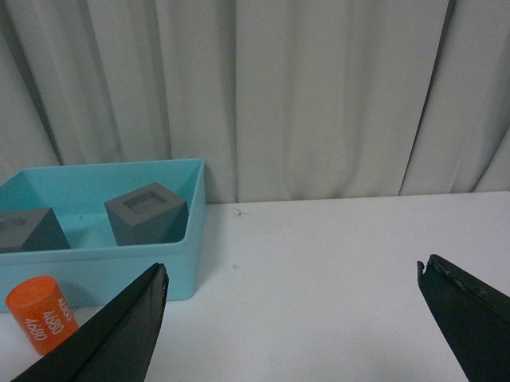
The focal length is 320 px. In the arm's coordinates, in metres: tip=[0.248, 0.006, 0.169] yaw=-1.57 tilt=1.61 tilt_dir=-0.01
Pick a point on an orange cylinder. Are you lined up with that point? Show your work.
Orange cylinder: pixel (36, 302)
Where the gripper would land if it went straight down: below the image
Error right in the image ≈ -0.237 m
Error up in the image ≈ 0.154 m
Image right, in the arm's axes = (cos(yaw), sin(yaw)) = (cos(-1.57), sin(-1.57)) = (0.001, -1.000)
Image up, in the arm's axes = (-sin(yaw), cos(yaw)) = (1.000, 0.001)
Move = error right × image right + error up × image up = -0.237 × (0.001, -1.000) + 0.154 × (1.000, 0.001) = (0.154, 0.237) m
New position = tip + move = (0.248, 0.006) + (0.154, 0.237) = (0.402, 0.243) m
Distance to move = √(0.154² + 0.237²) = 0.283 m
Lined up (within 0.02 m)? 0.283 ≥ 0.02, so no
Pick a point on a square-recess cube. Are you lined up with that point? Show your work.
Square-recess cube: pixel (149, 215)
Where the gripper would land if it went straight down: below the image
Error right in the image ≈ -0.162 m
Error up in the image ≈ 0.302 m
Image right, in the arm's axes = (cos(yaw), sin(yaw)) = (cos(-1.57), sin(-1.57)) = (0.001, -1.000)
Image up, in the arm's axes = (-sin(yaw), cos(yaw)) = (1.000, 0.001)
Move = error right × image right + error up × image up = -0.162 × (0.001, -1.000) + 0.302 × (1.000, 0.001) = (0.302, 0.162) m
New position = tip + move = (0.248, 0.006) + (0.302, 0.162) = (0.550, 0.168) m
Distance to move = √(0.302² + 0.162²) = 0.343 m
Lined up (within 0.02 m)? 0.343 ≥ 0.02, so no
